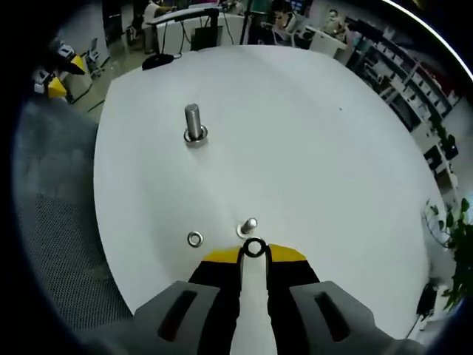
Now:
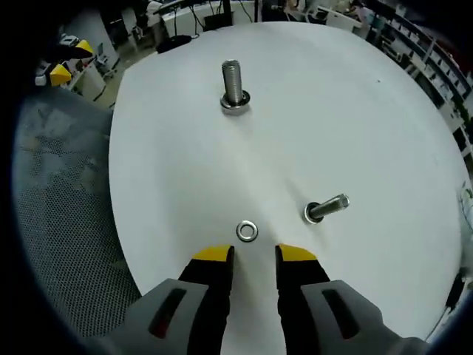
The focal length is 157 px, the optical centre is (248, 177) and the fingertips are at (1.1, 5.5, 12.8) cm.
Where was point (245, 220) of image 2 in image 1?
[194, 230]
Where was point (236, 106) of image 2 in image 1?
[196, 141]
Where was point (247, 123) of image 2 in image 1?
[204, 154]
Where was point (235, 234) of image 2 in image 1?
[187, 240]
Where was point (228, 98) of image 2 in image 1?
[189, 133]
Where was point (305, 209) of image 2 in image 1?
[238, 226]
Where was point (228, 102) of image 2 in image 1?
[189, 136]
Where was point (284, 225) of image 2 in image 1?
[223, 237]
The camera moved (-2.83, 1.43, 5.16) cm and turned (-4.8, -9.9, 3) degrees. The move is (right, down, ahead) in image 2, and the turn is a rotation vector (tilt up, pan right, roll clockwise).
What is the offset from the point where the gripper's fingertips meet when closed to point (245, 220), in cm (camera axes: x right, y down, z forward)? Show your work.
Match in image 1: (194, 230)
Lens distortion: too large to triangulate
Depth ≈ 13.9 cm
Right of the camera = (x - centre x) × depth / focal length = (245 - 248) × 13.9 / 157 = -0.3 cm
Down from the camera = (y - centre y) × depth / focal length = (220 - 177) × 13.9 / 157 = 3.8 cm
From the fingertips = (right, down, depth) - fingertips = (-0.3, 3.8, 13.9) - (1.1, 5.5, 12.8) = (-1.4, -1.7, 1.1) cm
Would closing now pinch that exact spot? maybe
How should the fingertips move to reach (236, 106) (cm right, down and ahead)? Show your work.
Match in image 1: (196, 141)
Lens distortion: too large to triangulate
Depth ≈ 17.0 cm
Right of the camera ≈ -1.4 cm
Down from the camera ≈ -8.2 cm
From the fingertips = (right, down, depth) - fingertips = (-1.4, -8.2, 17.0) - (1.1, 5.5, 12.8) = (-2.5, -13.7, 4.2) cm
Would closing now pinch that exact spot? no
